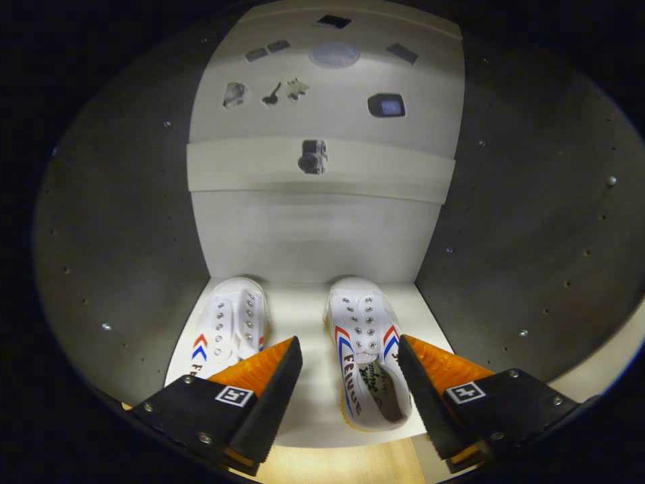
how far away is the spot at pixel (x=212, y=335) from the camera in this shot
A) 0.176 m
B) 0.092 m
A
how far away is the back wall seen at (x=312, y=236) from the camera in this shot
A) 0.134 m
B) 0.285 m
B
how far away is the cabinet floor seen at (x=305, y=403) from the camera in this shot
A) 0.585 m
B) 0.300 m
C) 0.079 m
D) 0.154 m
D
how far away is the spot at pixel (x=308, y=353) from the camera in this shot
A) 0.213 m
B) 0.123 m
A
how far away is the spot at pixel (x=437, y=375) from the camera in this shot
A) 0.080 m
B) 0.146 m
A
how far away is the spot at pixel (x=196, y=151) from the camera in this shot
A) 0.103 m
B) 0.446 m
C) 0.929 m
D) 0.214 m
D
